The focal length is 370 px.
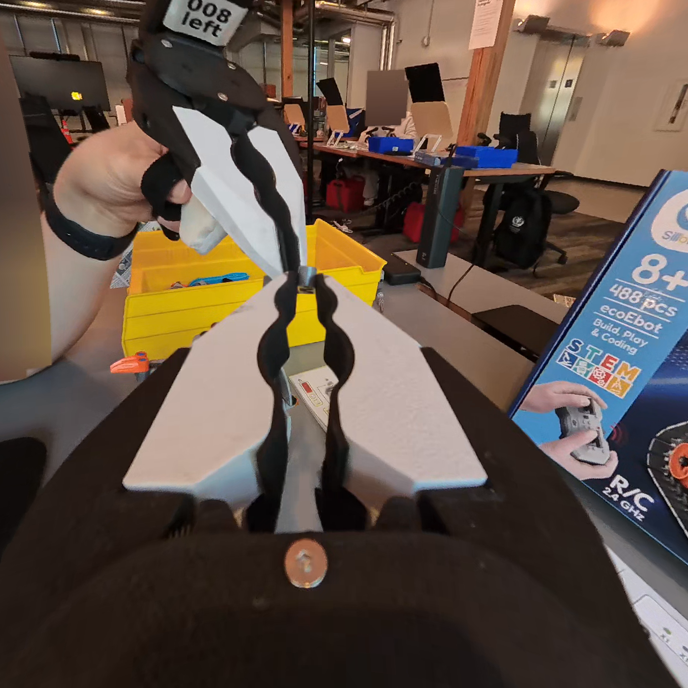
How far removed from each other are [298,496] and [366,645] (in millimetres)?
254

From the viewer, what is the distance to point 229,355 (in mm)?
91

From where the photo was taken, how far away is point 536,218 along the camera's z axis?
2401 mm

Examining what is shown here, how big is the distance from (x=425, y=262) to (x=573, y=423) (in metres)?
0.457

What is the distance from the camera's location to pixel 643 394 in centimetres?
27.1

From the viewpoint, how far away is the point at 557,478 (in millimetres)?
71

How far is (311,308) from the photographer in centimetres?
42.2

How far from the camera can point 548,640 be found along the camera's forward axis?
0.050 metres

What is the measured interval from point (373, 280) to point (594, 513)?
28.3 centimetres

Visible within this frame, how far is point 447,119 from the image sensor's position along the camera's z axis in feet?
7.387

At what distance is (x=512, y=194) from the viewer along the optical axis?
2.519 metres

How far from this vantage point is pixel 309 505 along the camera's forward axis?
281 mm

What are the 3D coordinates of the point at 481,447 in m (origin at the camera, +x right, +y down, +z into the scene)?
(0.026, 0.019, 0.075)

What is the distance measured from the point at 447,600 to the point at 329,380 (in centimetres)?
34.9

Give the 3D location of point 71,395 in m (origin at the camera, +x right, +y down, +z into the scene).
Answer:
(-0.273, 0.050, 0.348)

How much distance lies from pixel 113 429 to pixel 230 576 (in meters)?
0.040

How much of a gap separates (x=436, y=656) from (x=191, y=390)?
0.062 m

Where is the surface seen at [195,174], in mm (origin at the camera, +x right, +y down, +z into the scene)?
(-70, -80, 158)
